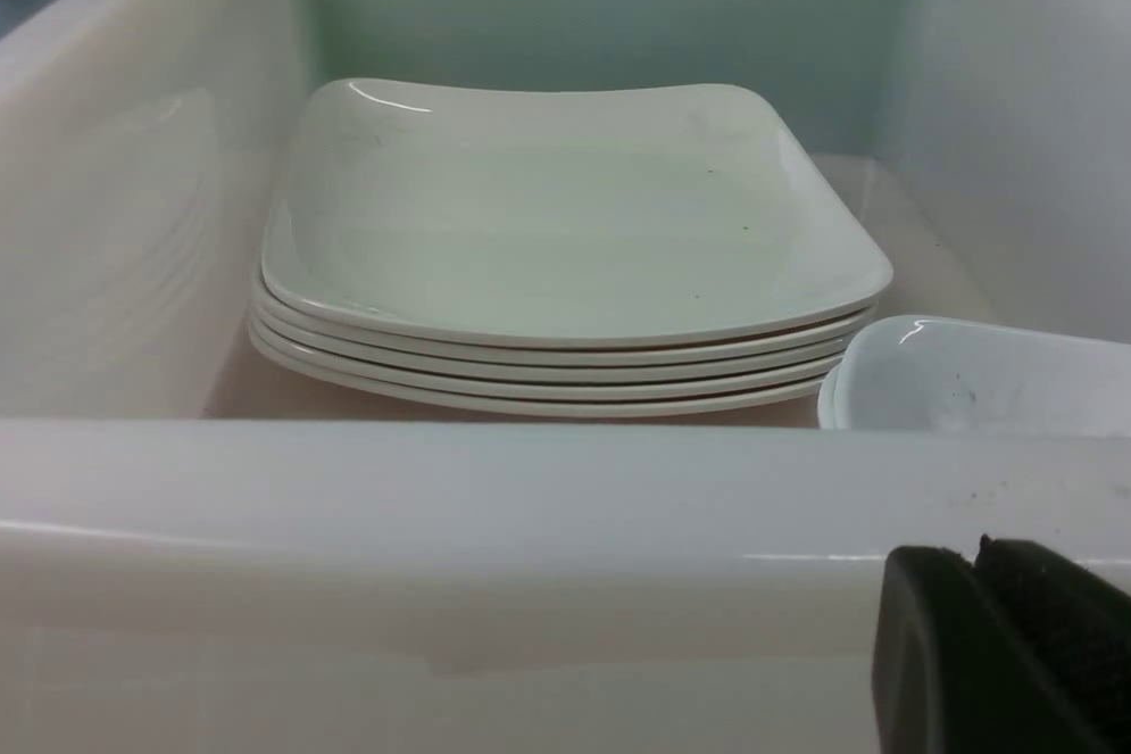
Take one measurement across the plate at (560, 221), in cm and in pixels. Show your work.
Real size: about 23.4 cm
Edge pixels: (271, 211), (855, 220)
Apparent size = sqrt((855 - 271)^2 + (220 - 211)^2) = 584 px
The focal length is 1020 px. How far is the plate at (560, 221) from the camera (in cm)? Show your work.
Depth = focal length * real size / apparent size = 1020 * 23.4 / 584 = 40.9 cm
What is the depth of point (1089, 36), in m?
0.414
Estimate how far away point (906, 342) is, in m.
0.304
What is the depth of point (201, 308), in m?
0.385
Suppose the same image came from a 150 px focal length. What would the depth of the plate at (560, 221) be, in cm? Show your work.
Depth = focal length * real size / apparent size = 150 * 23.4 / 584 = 6.0 cm
